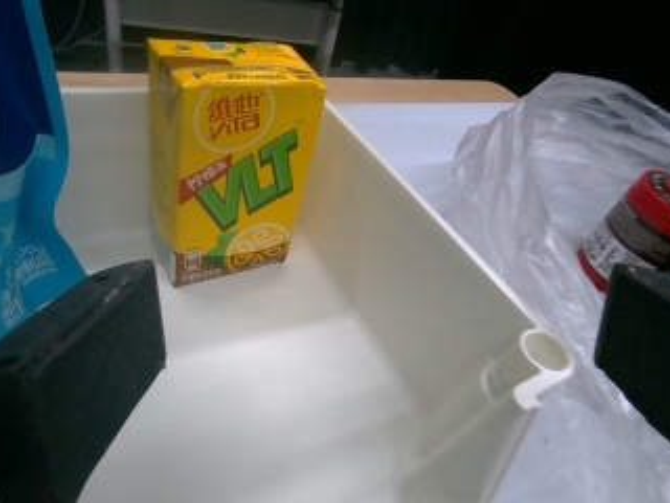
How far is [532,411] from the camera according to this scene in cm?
13.2

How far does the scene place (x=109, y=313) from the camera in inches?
2.84

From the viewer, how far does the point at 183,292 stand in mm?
227

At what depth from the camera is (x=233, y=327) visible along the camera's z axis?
0.719 ft

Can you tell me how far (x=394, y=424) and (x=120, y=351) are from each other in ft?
0.511

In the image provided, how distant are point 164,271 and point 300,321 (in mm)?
75

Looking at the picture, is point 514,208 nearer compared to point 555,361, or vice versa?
point 555,361

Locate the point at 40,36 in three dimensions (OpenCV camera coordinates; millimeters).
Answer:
(-85, -62, 131)

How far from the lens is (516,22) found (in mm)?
1314

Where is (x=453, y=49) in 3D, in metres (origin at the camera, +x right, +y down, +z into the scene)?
(0.366, -0.626, 1.403)

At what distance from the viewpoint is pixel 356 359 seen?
0.734ft

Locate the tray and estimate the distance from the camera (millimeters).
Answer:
(394,260), 211 millimeters

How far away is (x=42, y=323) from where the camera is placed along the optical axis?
6.6 centimetres

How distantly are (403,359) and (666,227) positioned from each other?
19.2 centimetres

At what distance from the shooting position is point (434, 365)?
199mm

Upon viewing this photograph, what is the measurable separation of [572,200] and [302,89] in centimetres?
28.2

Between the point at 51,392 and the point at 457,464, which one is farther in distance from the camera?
the point at 457,464

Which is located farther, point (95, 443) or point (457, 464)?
point (457, 464)

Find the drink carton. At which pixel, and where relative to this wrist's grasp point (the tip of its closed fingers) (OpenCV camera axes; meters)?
[235, 158], offset (-0.052, -0.047, 0.079)
